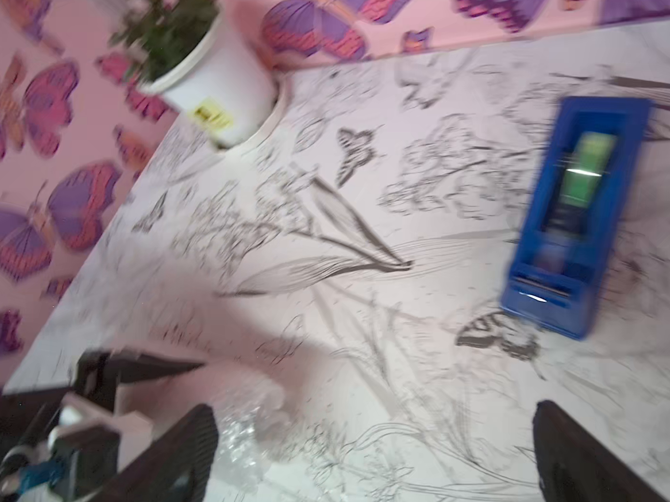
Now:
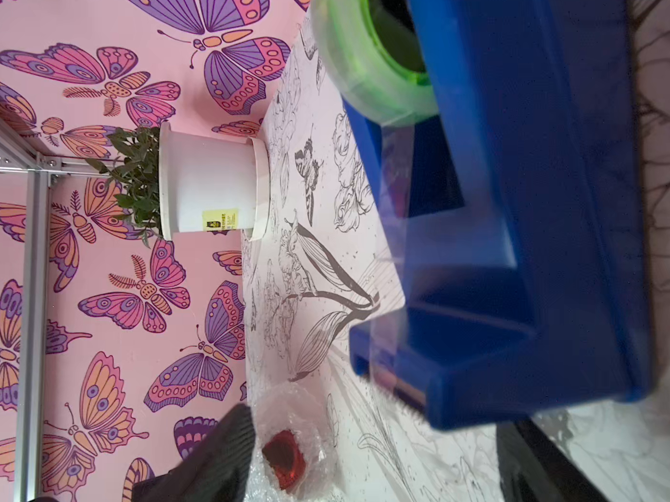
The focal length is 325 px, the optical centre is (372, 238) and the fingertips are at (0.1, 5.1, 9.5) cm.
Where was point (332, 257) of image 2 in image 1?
[362, 220]
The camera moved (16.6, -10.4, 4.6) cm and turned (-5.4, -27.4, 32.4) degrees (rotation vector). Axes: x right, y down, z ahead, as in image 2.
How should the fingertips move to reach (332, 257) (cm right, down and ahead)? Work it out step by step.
In image 1: (362, 220)
Lens distortion: small
Corrected for the turn = (362, 220) rotated by (5.4, 27.4, -32.4) degrees = (501, 149)
Shift in x = 501 − 332 = 169 px
Pixels from centre = 501 − 372 = 129 px
Depth = (focal length × move right − pixels from centre × move ahead) ÷ shift = (325 × 16.6 − 129 × 4.6) ÷ 169 = (5395 − 593.4) ÷ 169 = 4801.6 ÷ 169 = 28.4 cm
Right of the camera = (x − centre x) × depth ÷ focal length = (332 − 372) × 28.4 ÷ 325 = -3.5 cm
Down from the camera = (y − centre y) × depth ÷ focal length = (257 − 238) × 28.4 ÷ 325 = 1.7 cm
Offset = (right, down, depth) − fingertips = (-3.5, 1.7, 28.4) − (0.1, 5.1, 9.5) = (-3.6, -3.4, 18.9) cm
If I closed now, would that point be between the fingertips? no
